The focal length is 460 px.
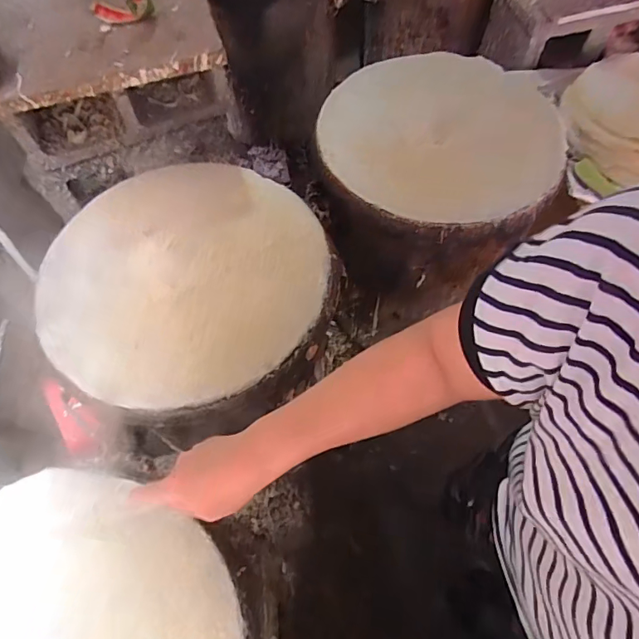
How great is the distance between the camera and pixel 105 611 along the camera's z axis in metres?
0.43

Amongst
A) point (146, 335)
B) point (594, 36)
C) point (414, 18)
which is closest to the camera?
point (146, 335)

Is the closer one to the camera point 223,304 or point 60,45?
point 223,304

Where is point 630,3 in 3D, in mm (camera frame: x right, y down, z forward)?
(665, -675, 987)

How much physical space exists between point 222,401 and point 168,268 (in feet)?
0.63

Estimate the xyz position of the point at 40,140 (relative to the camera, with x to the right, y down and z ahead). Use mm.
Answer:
(-491, -315, 812)

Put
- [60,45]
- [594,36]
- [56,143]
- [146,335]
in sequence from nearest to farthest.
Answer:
[146,335] < [60,45] < [56,143] < [594,36]

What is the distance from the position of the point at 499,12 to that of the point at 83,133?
3.208ft

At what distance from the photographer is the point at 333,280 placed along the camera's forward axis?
609mm

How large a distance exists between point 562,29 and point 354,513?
121.8 centimetres

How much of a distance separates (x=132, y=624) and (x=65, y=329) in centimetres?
33.8

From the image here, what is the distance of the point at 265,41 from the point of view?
117.3cm

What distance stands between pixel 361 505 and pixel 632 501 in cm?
101.5

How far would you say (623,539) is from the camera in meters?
0.25

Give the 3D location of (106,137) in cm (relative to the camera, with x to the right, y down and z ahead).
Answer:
(-39.1, -33.5, 84.8)

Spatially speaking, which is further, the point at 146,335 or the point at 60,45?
the point at 60,45

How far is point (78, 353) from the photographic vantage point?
55.7 centimetres

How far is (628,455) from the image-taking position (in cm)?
24.4

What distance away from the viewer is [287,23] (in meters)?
1.15

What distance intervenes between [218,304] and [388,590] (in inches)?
35.63

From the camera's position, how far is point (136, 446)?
600mm

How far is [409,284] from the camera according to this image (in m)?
0.79

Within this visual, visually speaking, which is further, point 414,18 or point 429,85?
point 414,18
